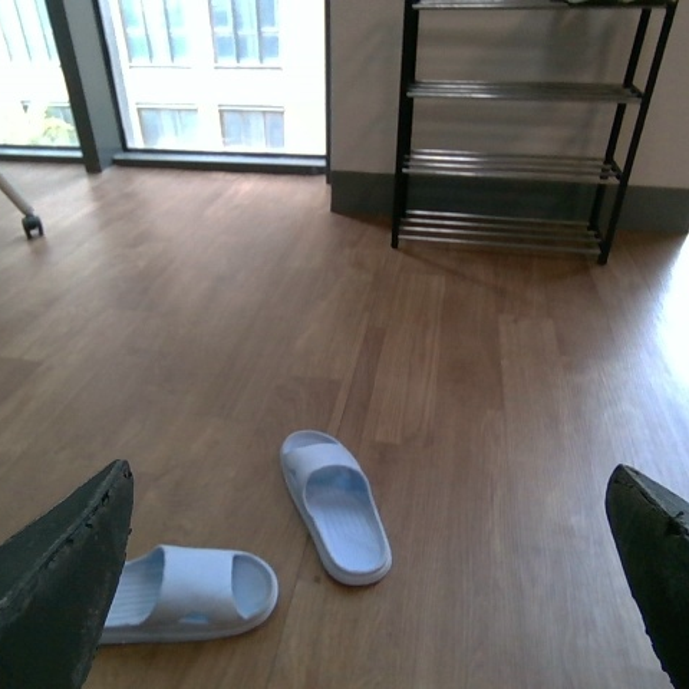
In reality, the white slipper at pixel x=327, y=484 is 9 centimeters wide.
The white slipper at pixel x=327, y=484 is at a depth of 74 centimeters.
